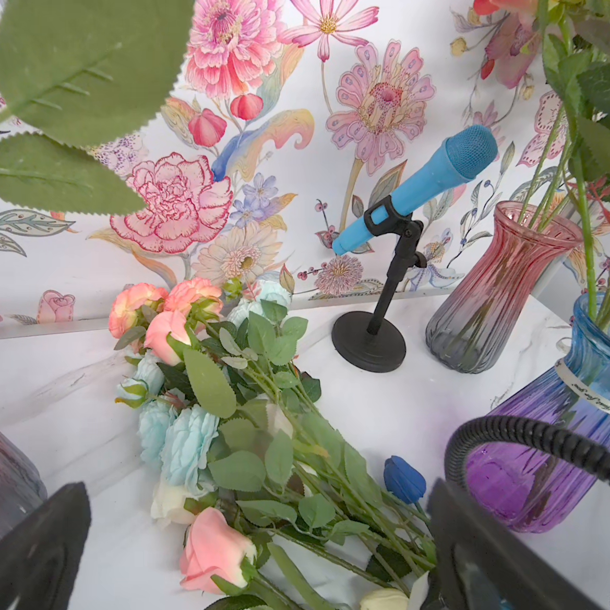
For the next grasp on the pink bud at x=207, y=127, shift left or shift right?
left

Do you know how far the fingertips are from the blue tulip at x=402, y=479, in centimeters? Roughly is fine.
31

What's the forward offset of the pink bud at x=207, y=127 from the fingertips along the tool axis, in centimeters? Roughly is fine.
40

Looking at the wrist camera feed, what's the up/down separation between the pink bud at x=207, y=127 and the gripper's pointing line, in centimeters? Roughly is fine. Count up as positive.
+8

